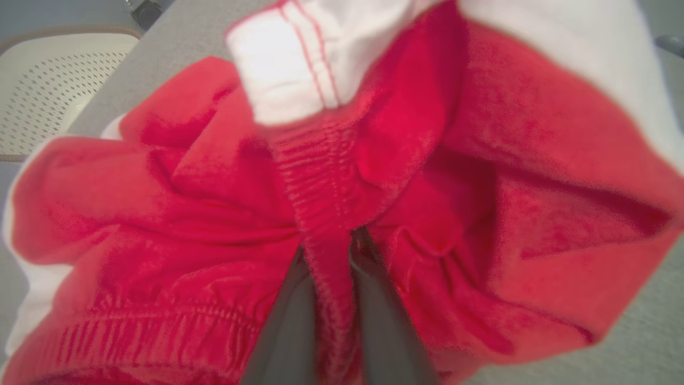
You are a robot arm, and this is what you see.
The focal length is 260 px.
est. distance the spot at (201, 42) to the spot at (46, 79) (mm) = 605
depth reading for the spot at (207, 14) (mm) = 175
the spot at (138, 69) distance from viewpoint (mm) = 159
